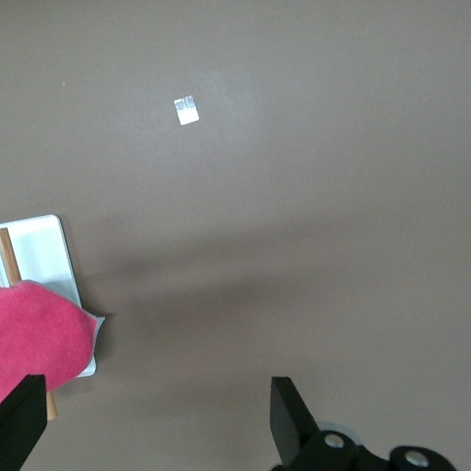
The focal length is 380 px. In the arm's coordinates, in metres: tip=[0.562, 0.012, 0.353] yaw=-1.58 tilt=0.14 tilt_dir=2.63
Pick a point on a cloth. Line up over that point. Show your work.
Cloth: at (23, 329)
Going straight down, the gripper lands at: (195, 229)
Error right in the image ≈ -0.195 m
Error up in the image ≈ -0.095 m
Image right, in the arm's axes = (cos(yaw), sin(yaw)) = (cos(-1.58), sin(-1.58)) = (-0.009, -1.000)
Image up, in the arm's axes = (-sin(yaw), cos(yaw)) = (1.000, -0.009)
Move = error right × image right + error up × image up = -0.195 × (-0.009, -1.000) + (-0.095) × (1.000, -0.009) = (-0.093, 0.196) m
New position = tip + move = (0.562, 0.012) + (-0.093, 0.196) = (0.469, 0.208) m
Distance to move = √((-0.093)² + 0.196²) = 0.217 m
Lined up already (within 0.02 m)? 0.217 ≥ 0.02, so no
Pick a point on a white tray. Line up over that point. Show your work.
White tray: at (38, 240)
Going straight down, the gripper lands at: (195, 229)
Error right in the image ≈ -0.219 m
Error up in the image ≈ -0.014 m
Image right, in the arm's axes = (cos(yaw), sin(yaw)) = (cos(-1.58), sin(-1.58)) = (-0.009, -1.000)
Image up, in the arm's axes = (-sin(yaw), cos(yaw)) = (1.000, -0.009)
Move = error right × image right + error up × image up = -0.219 × (-0.009, -1.000) + (-0.014) × (1.000, -0.009) = (-0.012, 0.219) m
New position = tip + move = (0.562, 0.012) + (-0.012, 0.219) = (0.550, 0.231) m
Distance to move = √((-0.012)² + 0.219²) = 0.219 m
Lined up already (within 0.02 m)? 0.219 ≥ 0.02, so no
